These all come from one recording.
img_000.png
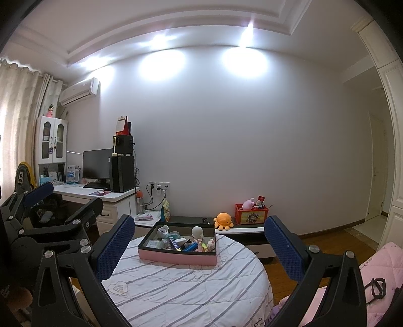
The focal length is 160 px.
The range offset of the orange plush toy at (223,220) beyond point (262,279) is one hundred two centimetres.
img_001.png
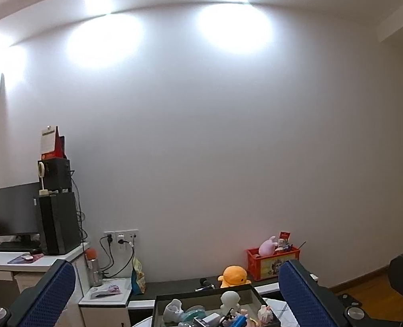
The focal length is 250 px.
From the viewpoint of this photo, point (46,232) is one hundred sixteen centimetres away.
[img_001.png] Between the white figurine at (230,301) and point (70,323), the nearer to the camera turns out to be the white figurine at (230,301).
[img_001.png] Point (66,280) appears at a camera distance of nine centimetres.
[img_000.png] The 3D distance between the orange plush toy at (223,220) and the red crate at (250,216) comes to thirty centimetres.
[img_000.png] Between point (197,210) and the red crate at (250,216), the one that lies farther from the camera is point (197,210).
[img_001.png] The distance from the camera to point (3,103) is one hundred fifty-three centimetres.
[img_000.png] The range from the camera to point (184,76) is one hundred fifty-eight centimetres.
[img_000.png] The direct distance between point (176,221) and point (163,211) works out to seventeen centimetres.
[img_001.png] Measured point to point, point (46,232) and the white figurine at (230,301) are one hundred fourteen centimetres apart.
